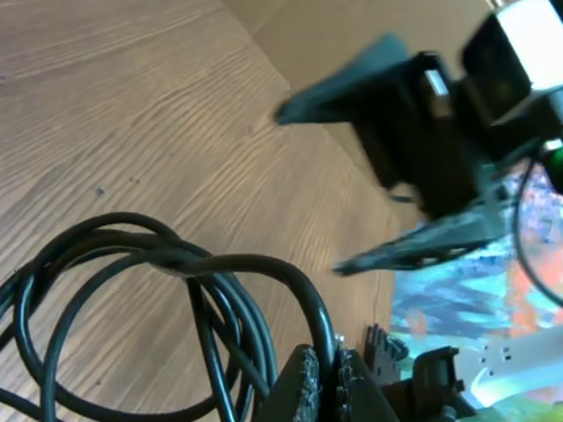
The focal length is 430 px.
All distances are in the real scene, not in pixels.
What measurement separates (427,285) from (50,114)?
1013mm

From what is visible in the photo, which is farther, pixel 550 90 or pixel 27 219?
pixel 27 219

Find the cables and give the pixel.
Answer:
(110,286)

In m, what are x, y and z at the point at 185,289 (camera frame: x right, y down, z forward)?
(-0.107, 0.089, 0.503)

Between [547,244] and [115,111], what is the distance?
3.266 feet

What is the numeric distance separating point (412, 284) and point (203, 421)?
891mm

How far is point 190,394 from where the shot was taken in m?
0.444

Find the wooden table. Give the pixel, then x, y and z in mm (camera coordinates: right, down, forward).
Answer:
(70, 96), at (-239, -131, 523)

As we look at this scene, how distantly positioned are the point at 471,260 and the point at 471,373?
0.682 metres

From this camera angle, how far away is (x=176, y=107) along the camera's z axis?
2.129 feet

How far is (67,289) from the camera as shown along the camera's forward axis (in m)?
0.414

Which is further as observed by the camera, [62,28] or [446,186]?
[62,28]

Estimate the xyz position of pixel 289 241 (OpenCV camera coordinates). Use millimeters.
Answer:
(15, 49, 687)

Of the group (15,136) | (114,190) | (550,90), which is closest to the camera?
(550,90)

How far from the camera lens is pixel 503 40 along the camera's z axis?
0.566 ft

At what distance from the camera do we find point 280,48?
93.9 centimetres

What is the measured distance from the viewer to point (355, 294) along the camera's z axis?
750 mm

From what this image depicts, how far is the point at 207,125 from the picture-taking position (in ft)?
2.233

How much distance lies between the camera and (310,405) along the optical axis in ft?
0.223
